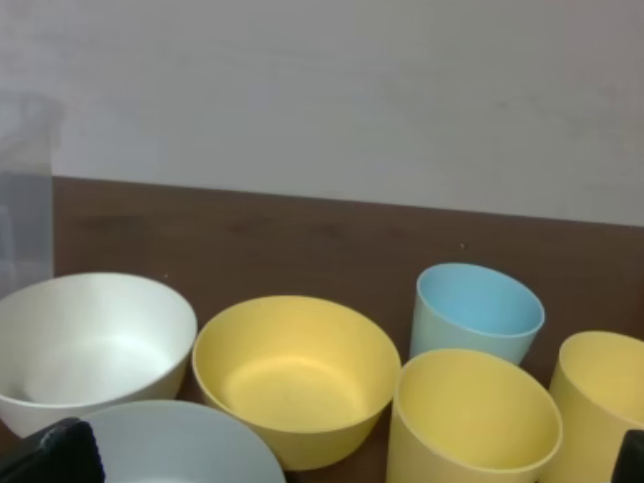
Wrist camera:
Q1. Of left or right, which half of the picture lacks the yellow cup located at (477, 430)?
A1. left

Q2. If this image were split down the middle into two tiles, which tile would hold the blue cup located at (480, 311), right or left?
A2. right

